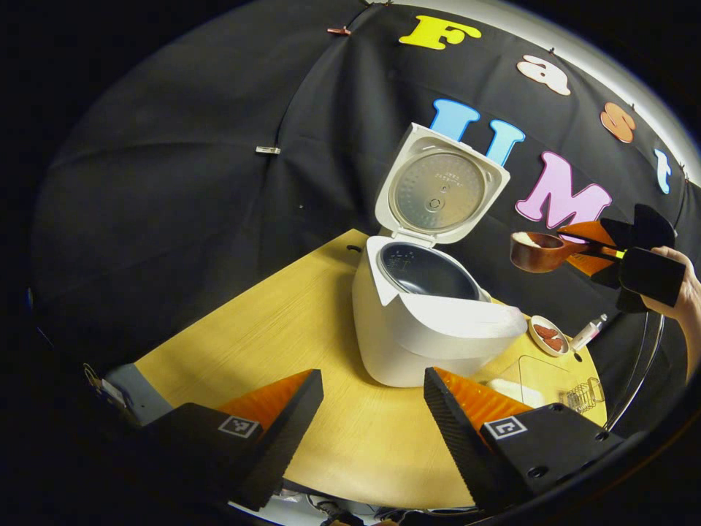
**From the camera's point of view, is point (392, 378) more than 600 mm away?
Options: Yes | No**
No

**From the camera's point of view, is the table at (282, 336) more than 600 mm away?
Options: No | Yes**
No

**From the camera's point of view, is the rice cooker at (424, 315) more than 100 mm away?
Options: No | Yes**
Yes

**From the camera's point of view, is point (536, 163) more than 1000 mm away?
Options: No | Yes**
No

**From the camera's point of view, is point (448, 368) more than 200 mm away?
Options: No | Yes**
Yes

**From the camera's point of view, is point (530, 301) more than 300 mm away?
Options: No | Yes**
Yes

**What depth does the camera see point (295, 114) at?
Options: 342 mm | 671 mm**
671 mm

